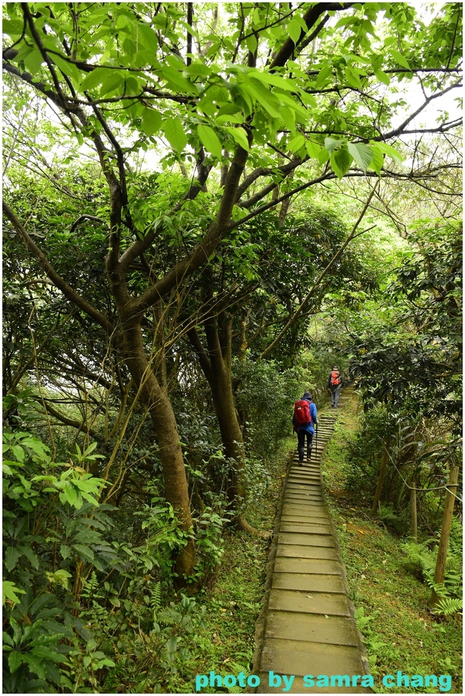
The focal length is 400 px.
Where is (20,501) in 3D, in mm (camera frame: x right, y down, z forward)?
(-968, 699, 1806)

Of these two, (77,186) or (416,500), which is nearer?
(77,186)

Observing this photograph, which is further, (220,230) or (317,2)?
(220,230)

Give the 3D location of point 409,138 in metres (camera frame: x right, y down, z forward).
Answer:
(1.99, -2.35, 4.43)

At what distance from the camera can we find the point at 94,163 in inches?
246

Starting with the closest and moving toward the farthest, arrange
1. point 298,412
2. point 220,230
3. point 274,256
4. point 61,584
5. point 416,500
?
point 61,584, point 220,230, point 274,256, point 416,500, point 298,412

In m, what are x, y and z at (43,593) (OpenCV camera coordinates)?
(-0.94, 1.22, 1.96)

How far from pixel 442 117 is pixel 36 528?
484 centimetres

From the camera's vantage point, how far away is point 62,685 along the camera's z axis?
2.12m

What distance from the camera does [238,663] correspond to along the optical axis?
337 cm

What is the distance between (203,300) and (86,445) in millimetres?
2410

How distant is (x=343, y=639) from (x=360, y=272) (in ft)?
20.6

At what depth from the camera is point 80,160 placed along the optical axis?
6.53 m

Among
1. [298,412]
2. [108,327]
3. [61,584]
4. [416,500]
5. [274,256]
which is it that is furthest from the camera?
[298,412]

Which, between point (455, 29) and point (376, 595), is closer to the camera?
point (455, 29)

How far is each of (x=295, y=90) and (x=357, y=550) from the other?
6158 millimetres

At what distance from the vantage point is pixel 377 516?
721 centimetres

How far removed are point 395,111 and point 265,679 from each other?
6070 mm

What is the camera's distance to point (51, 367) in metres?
4.58

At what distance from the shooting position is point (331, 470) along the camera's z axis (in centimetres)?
923

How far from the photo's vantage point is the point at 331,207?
888 centimetres

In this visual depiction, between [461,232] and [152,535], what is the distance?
4.43 meters

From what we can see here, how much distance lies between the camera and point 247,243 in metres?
4.25
